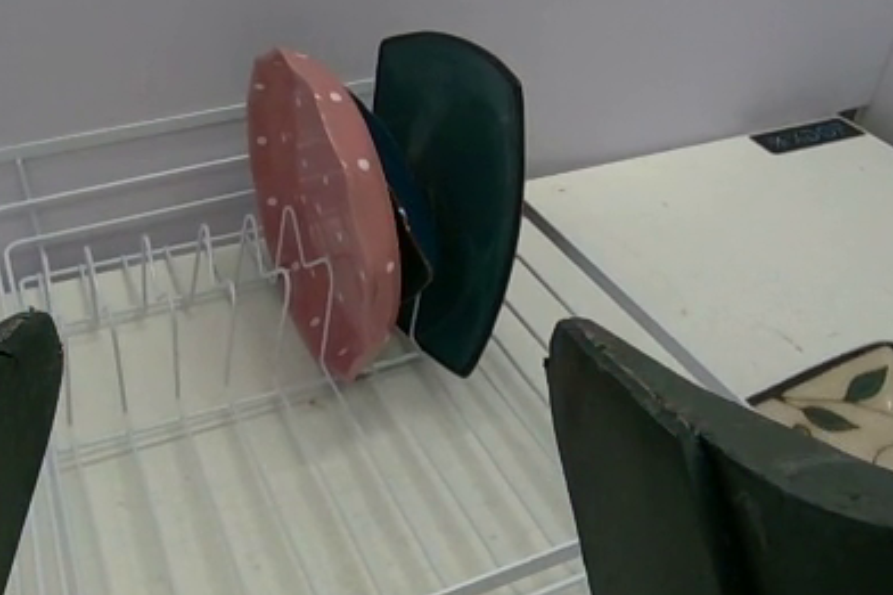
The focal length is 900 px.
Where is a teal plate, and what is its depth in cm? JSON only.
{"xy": [447, 96], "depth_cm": 50.6}
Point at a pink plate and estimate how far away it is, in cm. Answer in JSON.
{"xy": [326, 210], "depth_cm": 48.0}
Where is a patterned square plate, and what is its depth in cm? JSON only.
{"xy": [878, 404], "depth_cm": 52.9}
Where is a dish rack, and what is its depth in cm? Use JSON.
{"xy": [281, 559], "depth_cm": 45.3}
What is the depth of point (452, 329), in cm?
51.3
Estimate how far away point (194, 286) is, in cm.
60.1
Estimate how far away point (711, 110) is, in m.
0.783
